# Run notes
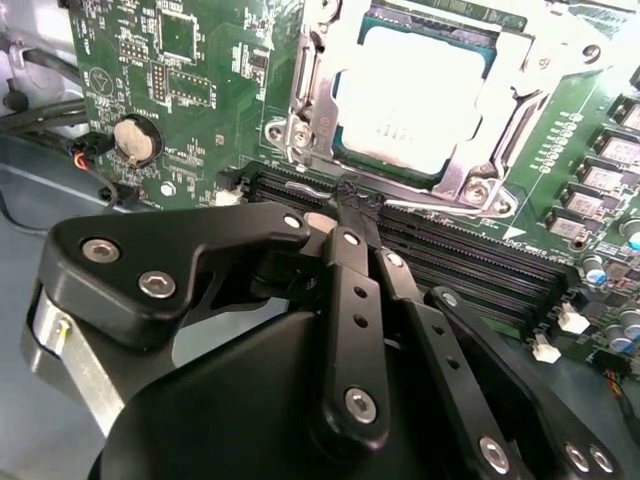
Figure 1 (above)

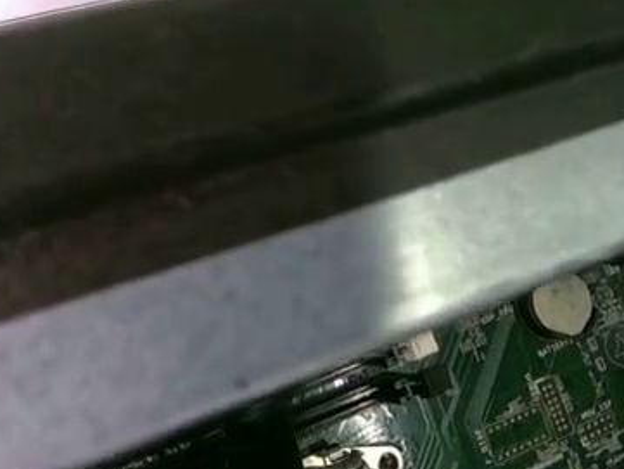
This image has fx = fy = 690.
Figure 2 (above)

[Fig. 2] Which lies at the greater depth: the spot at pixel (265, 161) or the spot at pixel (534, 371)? the spot at pixel (534, 371)
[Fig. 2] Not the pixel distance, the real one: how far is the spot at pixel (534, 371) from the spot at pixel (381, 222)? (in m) 0.193 metres
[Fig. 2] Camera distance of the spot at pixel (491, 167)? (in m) 0.034 metres
